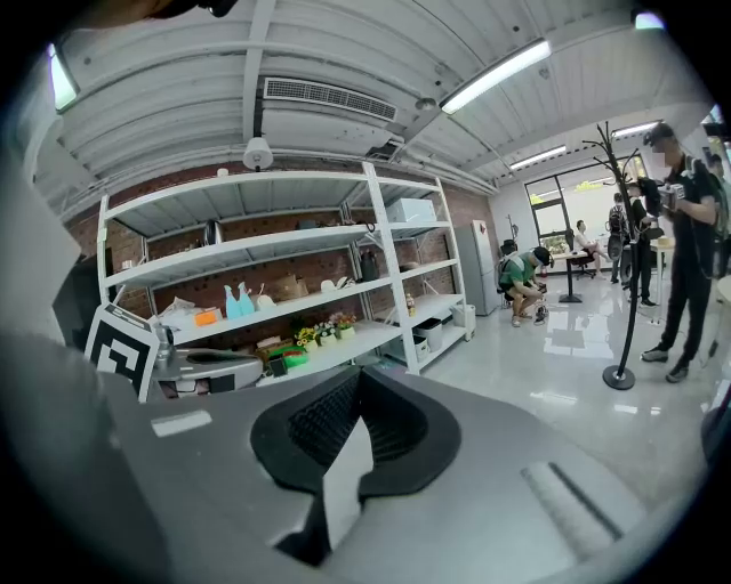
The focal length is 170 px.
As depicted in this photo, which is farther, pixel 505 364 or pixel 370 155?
pixel 370 155

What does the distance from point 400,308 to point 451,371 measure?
819 millimetres

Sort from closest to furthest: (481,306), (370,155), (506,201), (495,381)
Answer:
(495,381) < (370,155) < (481,306) < (506,201)

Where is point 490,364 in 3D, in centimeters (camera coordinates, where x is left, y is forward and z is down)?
(-113.9, 130.8, 68.2)

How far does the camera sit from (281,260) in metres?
1.432

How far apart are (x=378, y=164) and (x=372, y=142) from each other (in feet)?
1.454

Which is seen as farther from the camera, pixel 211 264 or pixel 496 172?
pixel 496 172

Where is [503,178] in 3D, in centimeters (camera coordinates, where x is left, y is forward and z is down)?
(-358.3, 333.3, -292.9)

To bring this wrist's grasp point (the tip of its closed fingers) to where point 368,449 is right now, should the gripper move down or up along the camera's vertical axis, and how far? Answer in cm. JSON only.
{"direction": "down", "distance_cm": 93.8}

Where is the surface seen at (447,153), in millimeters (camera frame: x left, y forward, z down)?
(-1390, 2343, -2354)

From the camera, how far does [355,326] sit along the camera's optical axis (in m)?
1.585

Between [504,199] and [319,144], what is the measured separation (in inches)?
190.39

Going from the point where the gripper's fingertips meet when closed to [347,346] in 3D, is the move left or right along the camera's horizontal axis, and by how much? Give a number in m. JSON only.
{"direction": "left", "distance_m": 0.122}

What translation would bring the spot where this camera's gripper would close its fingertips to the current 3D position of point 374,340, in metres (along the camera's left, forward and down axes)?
(-0.063, 1.080, 0.303)

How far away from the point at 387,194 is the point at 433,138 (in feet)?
4.998

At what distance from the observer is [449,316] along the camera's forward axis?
2.579m

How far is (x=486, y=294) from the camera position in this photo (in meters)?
2.255

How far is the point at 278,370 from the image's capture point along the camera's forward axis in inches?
34.08

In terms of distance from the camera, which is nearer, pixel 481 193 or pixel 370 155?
pixel 370 155

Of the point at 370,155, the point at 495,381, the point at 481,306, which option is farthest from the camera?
the point at 481,306

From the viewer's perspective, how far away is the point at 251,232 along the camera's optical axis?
51.14 inches

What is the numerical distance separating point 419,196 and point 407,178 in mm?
794

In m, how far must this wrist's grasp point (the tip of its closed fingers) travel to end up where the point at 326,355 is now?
1.094

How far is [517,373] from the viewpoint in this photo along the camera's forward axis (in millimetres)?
1057

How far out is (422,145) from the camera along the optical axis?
6.870ft

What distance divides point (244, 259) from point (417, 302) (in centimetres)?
172.8

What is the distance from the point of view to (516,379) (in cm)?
101.1
